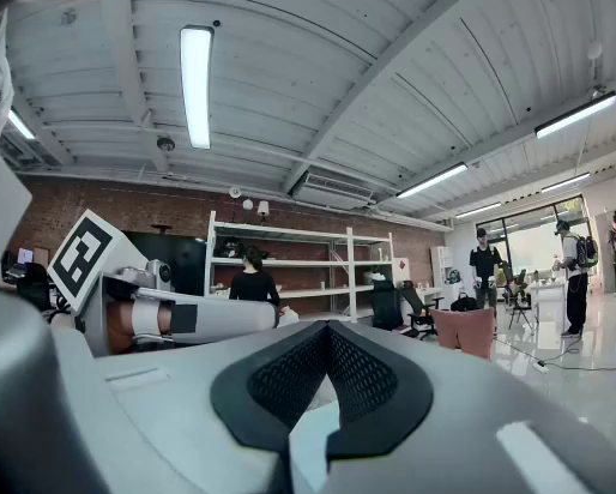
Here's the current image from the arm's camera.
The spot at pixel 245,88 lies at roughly 1.282 metres from the camera.
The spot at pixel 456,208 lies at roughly 3.440 metres from the camera.
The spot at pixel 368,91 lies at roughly 1.108 metres from the camera.
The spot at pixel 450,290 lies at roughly 3.935 metres from the camera.
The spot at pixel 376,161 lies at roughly 2.374 metres from the camera.
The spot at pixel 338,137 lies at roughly 1.951 metres from the camera.
